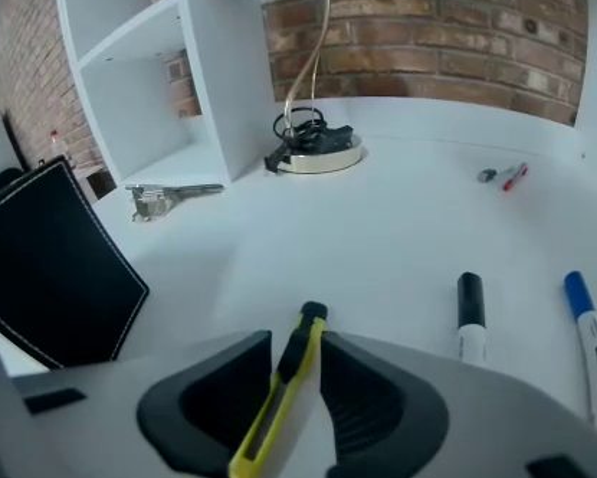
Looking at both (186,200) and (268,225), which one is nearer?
(268,225)

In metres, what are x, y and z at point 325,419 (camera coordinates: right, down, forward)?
(0.013, 0.086, 0.087)

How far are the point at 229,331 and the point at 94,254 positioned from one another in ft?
0.329

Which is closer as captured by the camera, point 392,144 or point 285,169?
point 285,169

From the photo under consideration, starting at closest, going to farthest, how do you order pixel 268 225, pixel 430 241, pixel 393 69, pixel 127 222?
1. pixel 430 241
2. pixel 268 225
3. pixel 127 222
4. pixel 393 69

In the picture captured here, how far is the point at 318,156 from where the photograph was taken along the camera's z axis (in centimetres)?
27.3

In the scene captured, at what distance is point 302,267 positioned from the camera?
165mm

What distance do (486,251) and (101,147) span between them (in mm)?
598

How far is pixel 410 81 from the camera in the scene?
14.55 inches

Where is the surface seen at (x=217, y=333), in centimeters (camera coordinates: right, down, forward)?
(-5.1, 6.0, 12.8)

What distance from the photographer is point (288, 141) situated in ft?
0.883

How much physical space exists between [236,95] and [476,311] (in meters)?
0.361

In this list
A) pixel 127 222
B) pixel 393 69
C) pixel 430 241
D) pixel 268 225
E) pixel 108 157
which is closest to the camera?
pixel 430 241

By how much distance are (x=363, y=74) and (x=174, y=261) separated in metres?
0.500

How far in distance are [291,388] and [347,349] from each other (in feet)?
0.177

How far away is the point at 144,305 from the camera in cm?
14.6

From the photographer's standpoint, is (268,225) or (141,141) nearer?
(268,225)

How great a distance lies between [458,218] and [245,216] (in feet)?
0.718

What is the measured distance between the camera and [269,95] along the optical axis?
380 millimetres

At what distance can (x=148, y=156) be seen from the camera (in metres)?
0.408

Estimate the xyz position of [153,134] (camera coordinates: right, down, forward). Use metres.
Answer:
(-0.332, -0.235, 0.406)

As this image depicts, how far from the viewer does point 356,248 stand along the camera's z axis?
173 mm

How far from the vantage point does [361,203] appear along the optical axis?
8.75 inches
